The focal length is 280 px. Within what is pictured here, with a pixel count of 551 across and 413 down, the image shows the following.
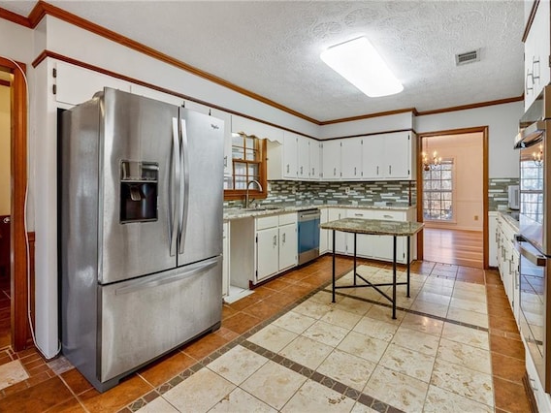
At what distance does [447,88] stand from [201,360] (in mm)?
4040

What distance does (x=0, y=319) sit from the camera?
9.07ft

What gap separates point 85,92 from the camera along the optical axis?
86.0 inches

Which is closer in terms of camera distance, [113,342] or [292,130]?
[113,342]

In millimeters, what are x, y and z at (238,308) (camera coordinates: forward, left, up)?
(2894, 379, -1052)

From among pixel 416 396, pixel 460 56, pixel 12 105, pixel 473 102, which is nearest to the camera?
pixel 416 396

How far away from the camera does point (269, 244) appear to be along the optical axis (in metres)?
3.64

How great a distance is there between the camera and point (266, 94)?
3.82 meters

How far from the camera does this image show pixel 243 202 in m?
4.21

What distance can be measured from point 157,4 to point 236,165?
92.4 inches

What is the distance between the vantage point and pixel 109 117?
67.5 inches

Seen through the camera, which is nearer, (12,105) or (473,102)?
(12,105)

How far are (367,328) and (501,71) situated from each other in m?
3.07

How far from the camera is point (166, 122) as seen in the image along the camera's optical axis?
1966 millimetres

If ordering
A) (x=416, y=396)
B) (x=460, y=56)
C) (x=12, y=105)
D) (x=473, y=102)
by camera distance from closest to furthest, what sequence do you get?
(x=416, y=396)
(x=12, y=105)
(x=460, y=56)
(x=473, y=102)

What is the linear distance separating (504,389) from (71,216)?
301 cm

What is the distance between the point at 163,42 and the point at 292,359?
279 centimetres

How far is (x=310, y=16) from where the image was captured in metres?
2.05

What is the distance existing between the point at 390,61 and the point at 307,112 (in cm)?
206

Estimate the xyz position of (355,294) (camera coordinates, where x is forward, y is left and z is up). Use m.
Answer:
(3.19, -0.93, -1.01)

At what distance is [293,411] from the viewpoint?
154 centimetres

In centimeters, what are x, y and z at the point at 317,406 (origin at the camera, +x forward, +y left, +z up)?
(157, -24, -113)

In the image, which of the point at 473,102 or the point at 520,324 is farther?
the point at 473,102
